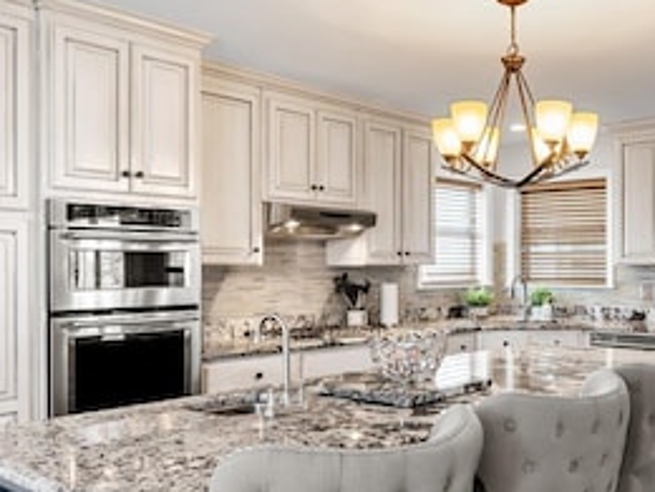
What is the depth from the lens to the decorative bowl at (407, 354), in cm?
260.9
